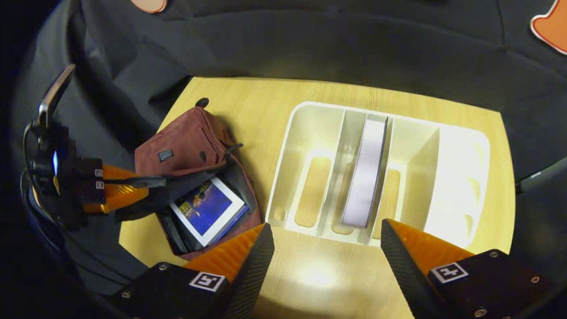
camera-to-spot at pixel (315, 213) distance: 0.442 meters
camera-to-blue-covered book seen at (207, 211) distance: 0.448 meters
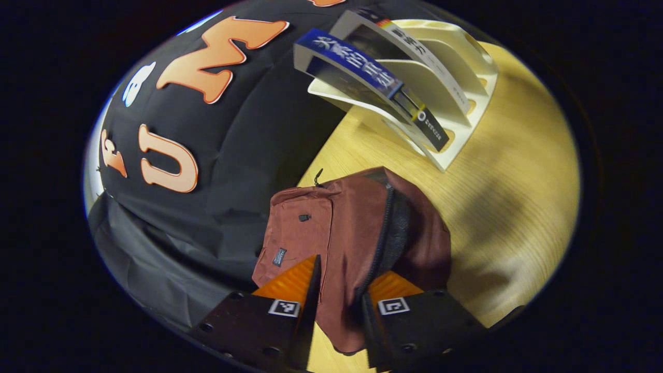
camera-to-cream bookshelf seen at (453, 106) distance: 0.142 meters
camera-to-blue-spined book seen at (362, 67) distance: 0.119 meters
